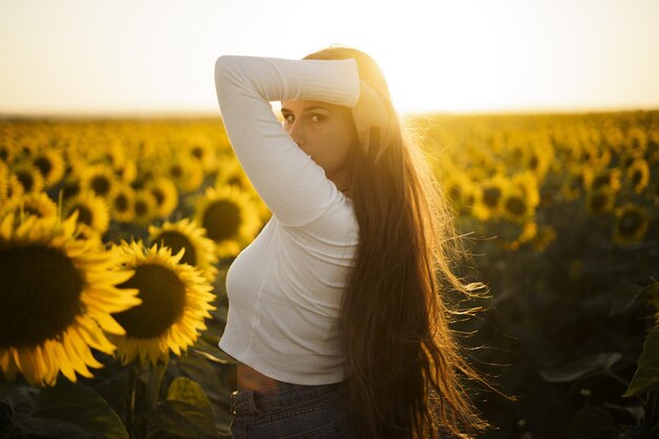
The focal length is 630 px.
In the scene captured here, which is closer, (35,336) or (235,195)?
(35,336)

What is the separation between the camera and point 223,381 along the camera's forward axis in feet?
13.4

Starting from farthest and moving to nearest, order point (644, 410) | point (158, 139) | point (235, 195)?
point (158, 139), point (235, 195), point (644, 410)

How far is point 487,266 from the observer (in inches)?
305

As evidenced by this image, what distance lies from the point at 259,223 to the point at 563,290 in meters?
3.40

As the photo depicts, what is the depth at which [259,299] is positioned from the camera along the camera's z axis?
194 cm

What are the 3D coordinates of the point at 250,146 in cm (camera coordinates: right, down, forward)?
(-22, -20, 175)

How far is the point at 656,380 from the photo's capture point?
2.06 m

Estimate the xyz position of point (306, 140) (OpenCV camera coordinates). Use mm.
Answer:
(-74, -258, 2066)

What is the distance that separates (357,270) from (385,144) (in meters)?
0.43

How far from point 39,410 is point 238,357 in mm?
590

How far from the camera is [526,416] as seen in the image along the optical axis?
3643 millimetres

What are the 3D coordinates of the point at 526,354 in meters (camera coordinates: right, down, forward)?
(1.51, 1.03, 4.84)

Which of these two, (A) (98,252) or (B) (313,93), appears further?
(B) (313,93)

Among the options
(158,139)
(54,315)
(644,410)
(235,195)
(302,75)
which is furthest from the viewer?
(158,139)

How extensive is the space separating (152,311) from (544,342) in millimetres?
3772

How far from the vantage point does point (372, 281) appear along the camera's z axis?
75.8 inches

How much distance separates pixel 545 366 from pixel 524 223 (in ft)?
11.9

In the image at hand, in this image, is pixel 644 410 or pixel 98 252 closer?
pixel 98 252

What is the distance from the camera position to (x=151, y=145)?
16.5 meters

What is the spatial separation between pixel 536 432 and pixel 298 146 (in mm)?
2440

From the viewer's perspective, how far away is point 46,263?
144 centimetres

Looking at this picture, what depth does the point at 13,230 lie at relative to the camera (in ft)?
4.72
